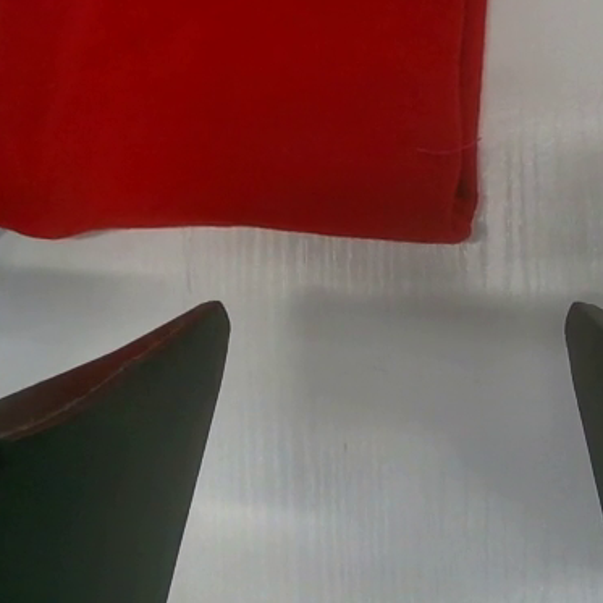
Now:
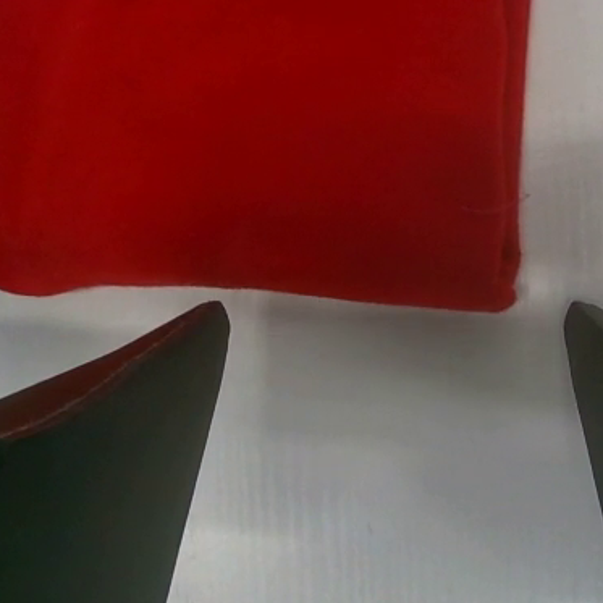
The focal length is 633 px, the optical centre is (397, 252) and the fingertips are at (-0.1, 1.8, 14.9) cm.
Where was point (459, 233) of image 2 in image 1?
[419, 173]
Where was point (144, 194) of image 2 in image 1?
[147, 145]
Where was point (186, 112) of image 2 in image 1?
[183, 71]
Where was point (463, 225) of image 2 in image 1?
[422, 166]
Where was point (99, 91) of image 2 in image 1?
[107, 52]
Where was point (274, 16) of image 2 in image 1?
out of view
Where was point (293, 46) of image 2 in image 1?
[275, 13]
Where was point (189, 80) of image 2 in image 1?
[186, 42]
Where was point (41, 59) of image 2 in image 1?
[55, 23]
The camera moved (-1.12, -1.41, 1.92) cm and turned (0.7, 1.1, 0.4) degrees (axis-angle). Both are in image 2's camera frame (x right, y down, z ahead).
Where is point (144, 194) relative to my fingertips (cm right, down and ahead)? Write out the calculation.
In image 1: (147, 145)
Lens distortion: small
With the camera's turn undone = (147, 145) rotated by (-0.7, -1.1, -0.4) degrees = (133, 154)
Disparity in y = 154 - 194 = -40 px
Pixels from centre = 154 - 252 = -98 px
Depth = (focal length · move down - pixels from centre · move ahead) / disparity = (633 · (-1.41) - (-98) · 1.92) / (-40) = (-892.53 - (-188.16)) / (-40) = -704.37 / (-40) = 17.6 cm
Right of the camera = (x - centre x) · depth / focal length = (144 - 397) · 17.6 / 633 = -7.0 cm
Down from the camera = (y - centre y) · depth / focal length = (194 - 252) · 17.6 / 633 = -1.6 cm
Offset = (right, down, depth) - fingertips = (-7.0, -1.6, 17.6) - (-0.1, 1.8, 14.9) = (-6.9, -3.4, 2.7) cm
Would the fingertips close on that exact spot? no
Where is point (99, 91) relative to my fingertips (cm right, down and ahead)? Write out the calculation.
In image 1: (107, 52)
Lens distortion: small
With the camera's turn undone = (107, 52) rotated by (-0.7, -1.1, -0.4) degrees = (92, 61)
Disparity in y = 61 - 91 = -30 px
Pixels from centre = 61 - 252 = -191 px
Depth = (focal length · move down - pixels from centre · move ahead) / disparity = (633 · (-1.41) - (-191) · 1.92) / (-30) = (-892.53 - (-366.72)) / (-30) = -525.81 / (-30) = 17.5 cm
Right of the camera = (x - centre x) · depth / focal length = (99 - 397) · 17.5 / 633 = -8.2 cm
Down from the camera = (y - centre y) · depth / focal length = (91 - 252) · 17.5 / 633 = -4.5 cm
Offset = (right, down, depth) - fingertips = (-8.2, -4.5, 17.5) - (-0.1, 1.8, 14.9) = (-8.1, -6.3, 2.6) cm
Would the fingertips close on that exact spot? no
